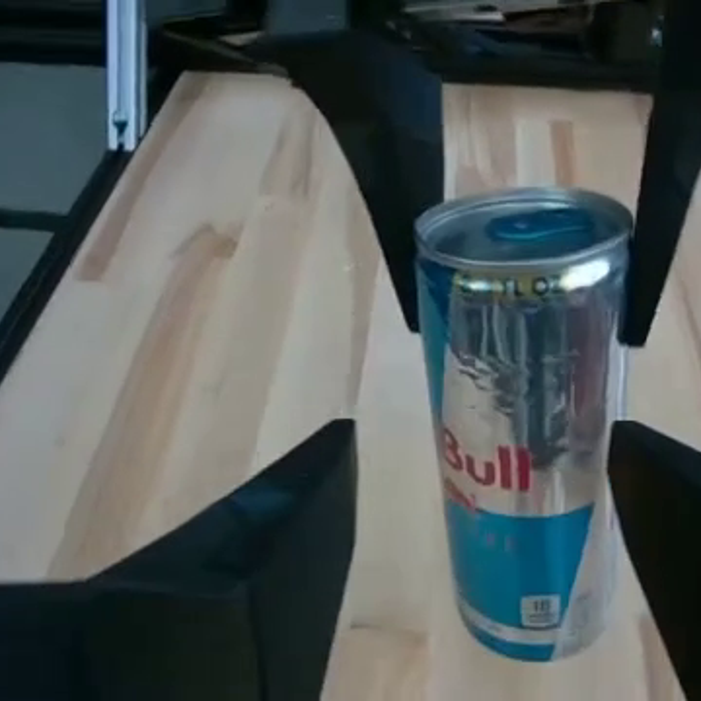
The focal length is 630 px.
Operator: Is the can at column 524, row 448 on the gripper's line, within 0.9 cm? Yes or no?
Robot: No
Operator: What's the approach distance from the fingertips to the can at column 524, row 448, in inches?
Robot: 1.3 in
